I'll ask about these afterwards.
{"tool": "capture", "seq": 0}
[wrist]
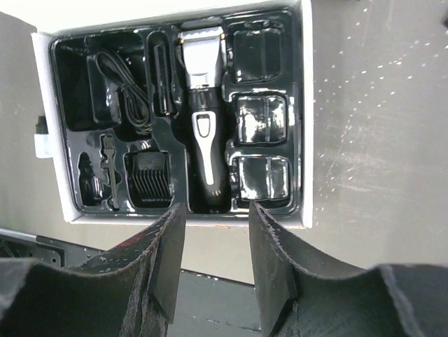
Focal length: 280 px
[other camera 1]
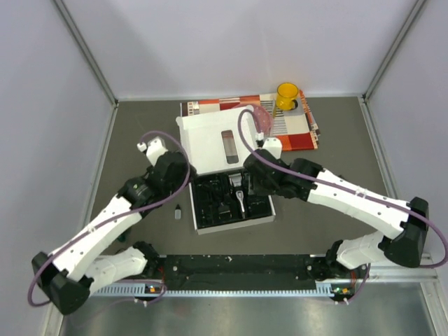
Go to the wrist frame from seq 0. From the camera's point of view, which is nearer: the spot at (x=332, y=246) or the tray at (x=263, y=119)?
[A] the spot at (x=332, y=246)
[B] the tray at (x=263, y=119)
B
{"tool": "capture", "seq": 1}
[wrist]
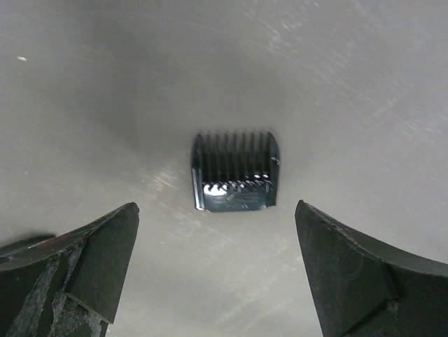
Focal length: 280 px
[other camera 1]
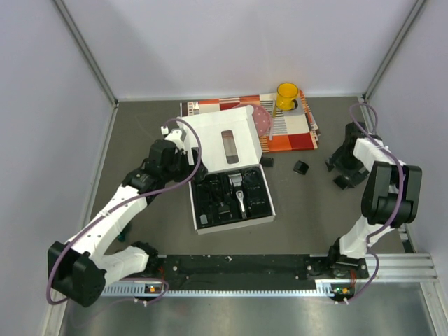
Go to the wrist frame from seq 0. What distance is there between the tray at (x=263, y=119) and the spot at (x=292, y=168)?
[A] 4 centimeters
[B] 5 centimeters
B
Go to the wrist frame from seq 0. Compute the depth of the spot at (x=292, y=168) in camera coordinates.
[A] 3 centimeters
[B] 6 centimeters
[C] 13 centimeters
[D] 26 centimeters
D
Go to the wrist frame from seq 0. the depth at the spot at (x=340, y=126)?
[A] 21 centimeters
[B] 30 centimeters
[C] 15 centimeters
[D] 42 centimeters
B
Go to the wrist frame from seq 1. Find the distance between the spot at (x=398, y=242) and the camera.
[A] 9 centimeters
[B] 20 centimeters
B
